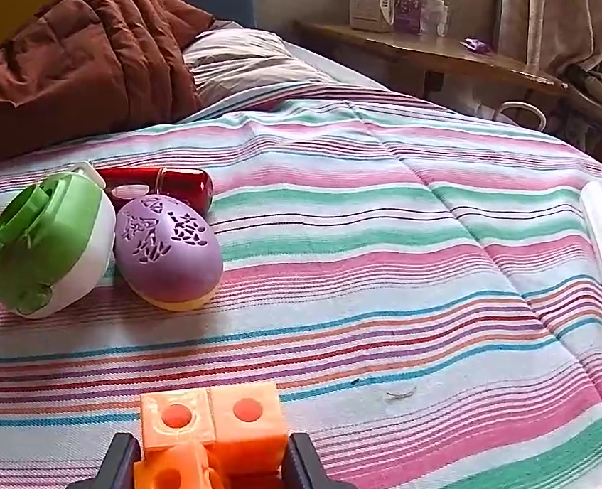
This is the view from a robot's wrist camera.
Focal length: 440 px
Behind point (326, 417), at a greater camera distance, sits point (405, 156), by 190 mm.
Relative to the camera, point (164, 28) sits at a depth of 413 mm.
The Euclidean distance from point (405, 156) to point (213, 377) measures 240 mm.
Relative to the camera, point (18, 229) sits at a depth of 139 mm.
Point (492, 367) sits 156 mm from the camera.
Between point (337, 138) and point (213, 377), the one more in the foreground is point (213, 377).
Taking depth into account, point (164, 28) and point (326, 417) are 429 mm apart.
